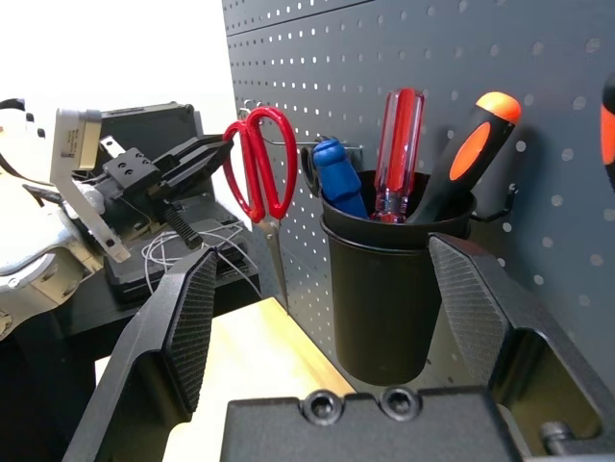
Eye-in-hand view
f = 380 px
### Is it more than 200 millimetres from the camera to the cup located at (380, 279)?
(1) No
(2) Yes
(2) Yes

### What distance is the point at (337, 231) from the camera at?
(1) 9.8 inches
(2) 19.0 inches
(1) 9.8 inches

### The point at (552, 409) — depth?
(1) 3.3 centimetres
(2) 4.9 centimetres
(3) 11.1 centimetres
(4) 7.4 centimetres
(4) 7.4 centimetres

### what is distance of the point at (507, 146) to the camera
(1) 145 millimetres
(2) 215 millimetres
(2) 215 millimetres

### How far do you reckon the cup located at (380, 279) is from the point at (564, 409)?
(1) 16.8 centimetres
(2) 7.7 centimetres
(1) 16.8 centimetres

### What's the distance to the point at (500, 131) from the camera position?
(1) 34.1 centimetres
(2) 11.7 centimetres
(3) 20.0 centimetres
(3) 20.0 centimetres

